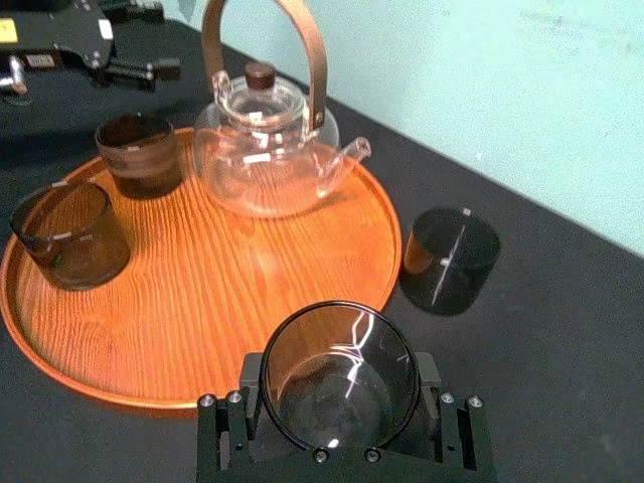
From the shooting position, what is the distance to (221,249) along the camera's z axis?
13.77 inches

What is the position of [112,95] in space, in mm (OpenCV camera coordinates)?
(-305, -220, 564)

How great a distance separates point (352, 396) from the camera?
0.191m

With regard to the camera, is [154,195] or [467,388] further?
[154,195]

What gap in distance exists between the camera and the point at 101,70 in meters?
0.338

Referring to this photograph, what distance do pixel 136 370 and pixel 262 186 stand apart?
0.174 metres

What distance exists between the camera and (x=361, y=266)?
1.118 feet

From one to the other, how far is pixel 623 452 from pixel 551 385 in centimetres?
5.1

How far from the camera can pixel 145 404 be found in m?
0.235

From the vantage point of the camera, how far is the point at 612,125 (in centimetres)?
34.8

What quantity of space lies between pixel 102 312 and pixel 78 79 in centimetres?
46.9

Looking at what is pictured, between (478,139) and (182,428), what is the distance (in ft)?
1.342

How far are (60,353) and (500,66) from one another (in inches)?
18.05

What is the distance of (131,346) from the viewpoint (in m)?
0.279

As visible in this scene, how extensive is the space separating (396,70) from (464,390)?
1.268 feet

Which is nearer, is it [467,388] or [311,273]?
[467,388]

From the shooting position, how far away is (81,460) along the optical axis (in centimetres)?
23.0

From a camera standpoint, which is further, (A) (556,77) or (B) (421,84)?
(B) (421,84)

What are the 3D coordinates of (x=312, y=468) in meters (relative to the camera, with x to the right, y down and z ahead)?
(-0.004, 0.067, 0.119)

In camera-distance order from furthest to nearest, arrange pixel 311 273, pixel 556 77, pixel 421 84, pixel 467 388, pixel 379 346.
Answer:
1. pixel 421 84
2. pixel 556 77
3. pixel 311 273
4. pixel 467 388
5. pixel 379 346

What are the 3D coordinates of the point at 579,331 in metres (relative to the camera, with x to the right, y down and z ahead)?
(0.199, 0.066, 0.307)

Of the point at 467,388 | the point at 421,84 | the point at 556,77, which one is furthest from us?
the point at 421,84

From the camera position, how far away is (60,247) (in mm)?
278
